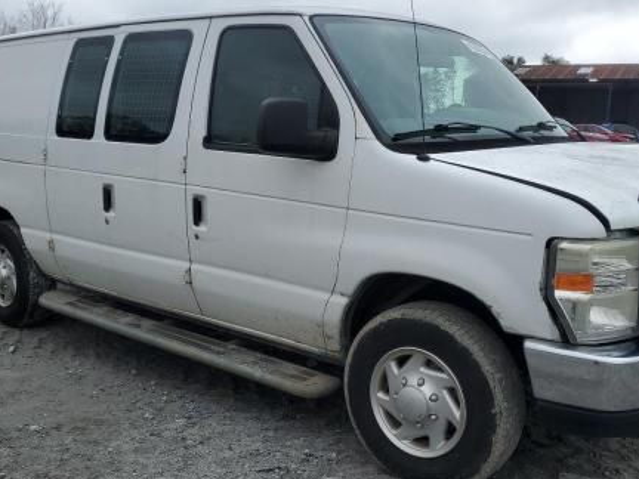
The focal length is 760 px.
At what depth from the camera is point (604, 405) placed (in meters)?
2.95

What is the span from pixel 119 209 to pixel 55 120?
0.96 meters

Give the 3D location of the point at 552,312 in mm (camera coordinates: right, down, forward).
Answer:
(911, 286, 2955)

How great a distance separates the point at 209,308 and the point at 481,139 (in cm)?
175

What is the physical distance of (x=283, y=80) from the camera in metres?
3.86

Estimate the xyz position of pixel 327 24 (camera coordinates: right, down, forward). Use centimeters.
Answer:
(4, -108, 384)

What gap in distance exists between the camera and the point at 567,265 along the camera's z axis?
9.48 ft

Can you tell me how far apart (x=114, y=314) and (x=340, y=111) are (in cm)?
229

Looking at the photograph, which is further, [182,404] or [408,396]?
[182,404]

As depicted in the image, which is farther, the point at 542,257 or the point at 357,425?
the point at 357,425

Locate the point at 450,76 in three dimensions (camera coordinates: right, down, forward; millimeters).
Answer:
(722, -900, 4189)

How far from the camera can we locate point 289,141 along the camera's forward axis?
3492mm

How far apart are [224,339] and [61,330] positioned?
69.1 inches

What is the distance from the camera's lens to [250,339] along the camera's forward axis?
171 inches

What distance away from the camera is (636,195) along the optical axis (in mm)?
3007

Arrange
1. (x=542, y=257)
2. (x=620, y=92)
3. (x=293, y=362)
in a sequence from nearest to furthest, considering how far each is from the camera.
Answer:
1. (x=542, y=257)
2. (x=293, y=362)
3. (x=620, y=92)

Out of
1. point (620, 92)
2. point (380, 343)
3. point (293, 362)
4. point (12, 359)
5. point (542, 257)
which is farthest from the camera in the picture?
point (620, 92)

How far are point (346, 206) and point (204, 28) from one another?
145 centimetres

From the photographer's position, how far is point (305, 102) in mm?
3519

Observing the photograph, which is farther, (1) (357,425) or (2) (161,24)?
(2) (161,24)

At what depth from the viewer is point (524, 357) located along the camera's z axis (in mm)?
3136

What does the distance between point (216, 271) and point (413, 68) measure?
4.92ft

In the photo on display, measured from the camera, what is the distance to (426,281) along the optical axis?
3.49 m
